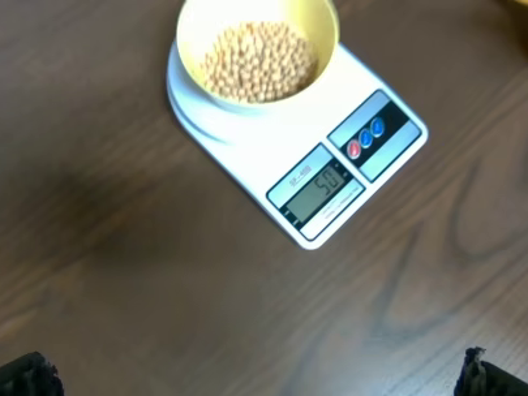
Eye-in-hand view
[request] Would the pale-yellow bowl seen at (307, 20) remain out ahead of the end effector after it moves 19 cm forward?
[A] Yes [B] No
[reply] A
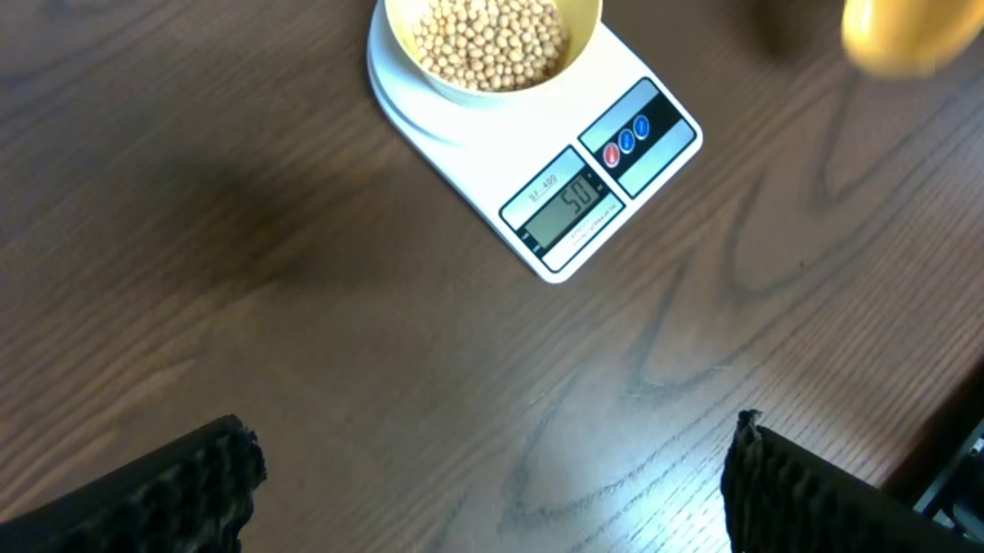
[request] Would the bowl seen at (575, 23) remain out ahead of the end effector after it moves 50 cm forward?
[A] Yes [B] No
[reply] B
